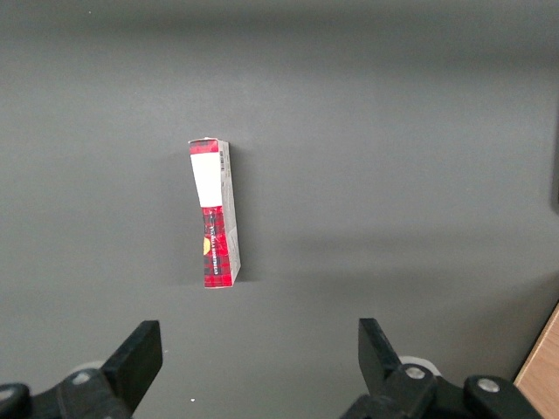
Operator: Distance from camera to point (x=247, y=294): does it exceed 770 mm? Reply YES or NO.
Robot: NO
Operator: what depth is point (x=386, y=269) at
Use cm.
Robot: 55.6 cm
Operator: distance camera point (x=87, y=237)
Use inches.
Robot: 21.4 in
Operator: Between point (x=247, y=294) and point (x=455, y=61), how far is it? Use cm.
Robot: 48.2 cm
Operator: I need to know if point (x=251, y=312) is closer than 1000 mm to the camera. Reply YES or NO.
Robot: YES
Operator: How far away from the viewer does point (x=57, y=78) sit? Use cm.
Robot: 50.2 cm
